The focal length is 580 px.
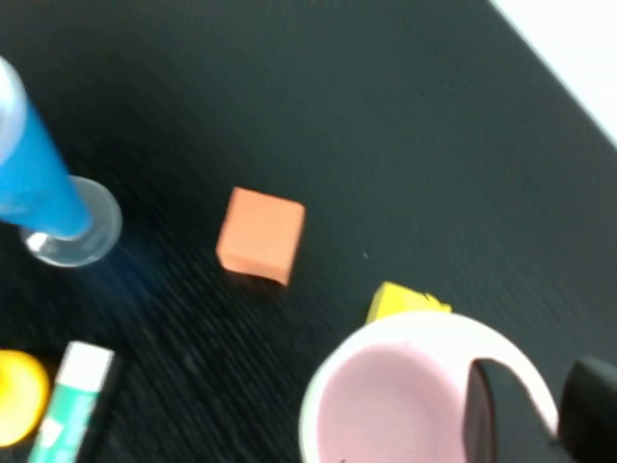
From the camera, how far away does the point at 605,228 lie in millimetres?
382

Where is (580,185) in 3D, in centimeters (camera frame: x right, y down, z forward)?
(18.6, -3.5, 39.0)

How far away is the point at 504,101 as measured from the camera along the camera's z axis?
0.402m

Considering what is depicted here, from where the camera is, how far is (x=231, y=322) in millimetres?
352

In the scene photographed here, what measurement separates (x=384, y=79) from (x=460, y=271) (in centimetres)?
13.9

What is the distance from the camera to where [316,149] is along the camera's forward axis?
1.249 ft

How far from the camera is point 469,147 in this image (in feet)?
1.273

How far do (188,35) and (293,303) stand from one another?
7.81 inches

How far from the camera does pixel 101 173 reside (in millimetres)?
375

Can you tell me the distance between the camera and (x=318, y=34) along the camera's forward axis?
404 mm

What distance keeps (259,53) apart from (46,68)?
0.140 m

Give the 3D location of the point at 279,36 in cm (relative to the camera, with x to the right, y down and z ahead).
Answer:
(-1.5, -13.9, 40.3)

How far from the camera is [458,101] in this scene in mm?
396

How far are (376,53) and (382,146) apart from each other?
0.070m

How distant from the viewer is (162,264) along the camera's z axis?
0.360 m

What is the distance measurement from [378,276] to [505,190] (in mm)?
106

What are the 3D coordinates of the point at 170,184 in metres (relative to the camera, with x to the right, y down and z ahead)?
(-0.084, -0.035, 0.375)

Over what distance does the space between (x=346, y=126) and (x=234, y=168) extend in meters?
0.079
